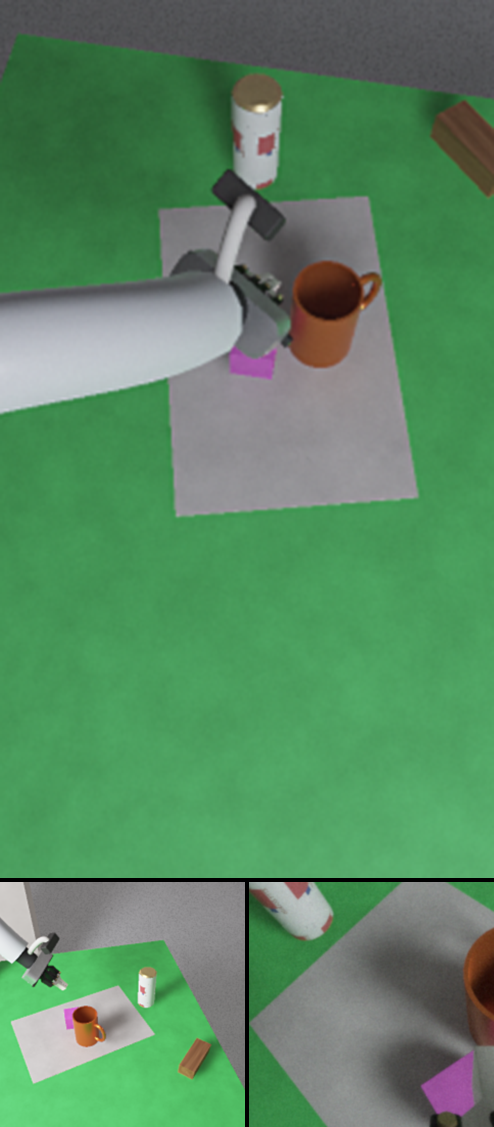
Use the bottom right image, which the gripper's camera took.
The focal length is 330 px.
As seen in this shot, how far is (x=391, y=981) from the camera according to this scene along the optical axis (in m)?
0.322

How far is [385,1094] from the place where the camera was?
0.945 feet

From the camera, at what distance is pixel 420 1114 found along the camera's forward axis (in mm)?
274

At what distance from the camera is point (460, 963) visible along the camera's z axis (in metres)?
0.306

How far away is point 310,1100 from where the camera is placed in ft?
1.005

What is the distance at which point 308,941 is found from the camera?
14.57 inches
